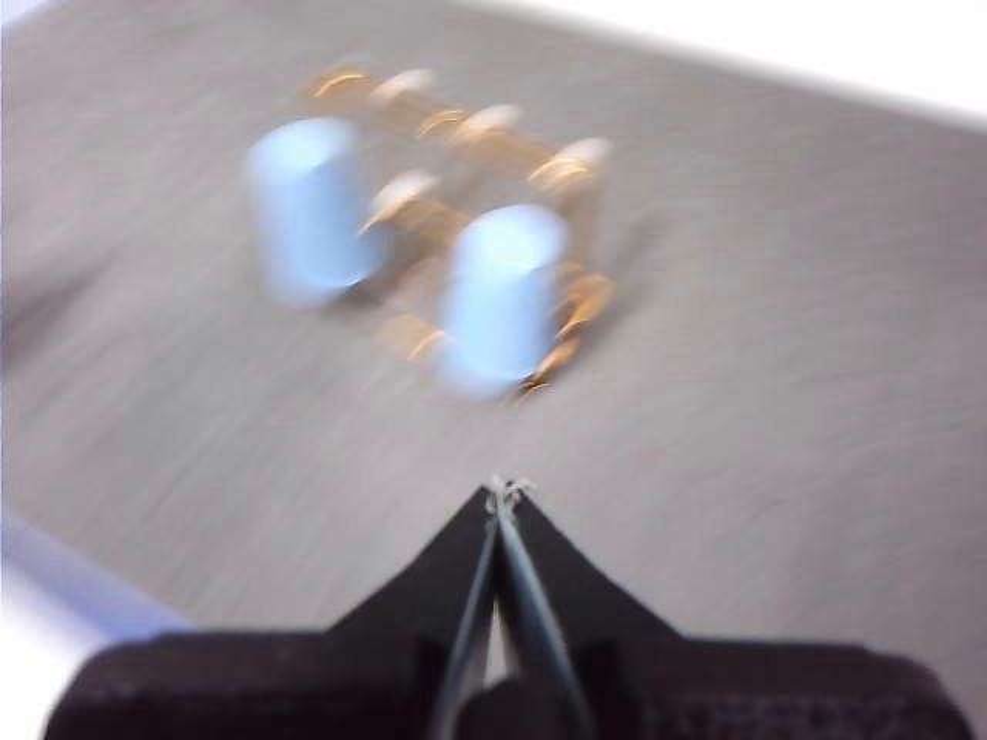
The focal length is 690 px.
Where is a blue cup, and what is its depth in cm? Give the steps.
Position in the image: (310, 201)
Opposite edges: (286, 125), (337, 295)
Size in pixels = √((337 - 286)² + (295 - 125)²) = 177 px
Real size ≈ 13.3 cm
Distance from the camera = focal length · real size / size in pixels = 690 · 13.3 / 177 = 51.8 cm
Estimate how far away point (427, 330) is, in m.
0.586
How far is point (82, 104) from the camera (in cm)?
75.6
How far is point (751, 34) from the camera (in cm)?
79.3
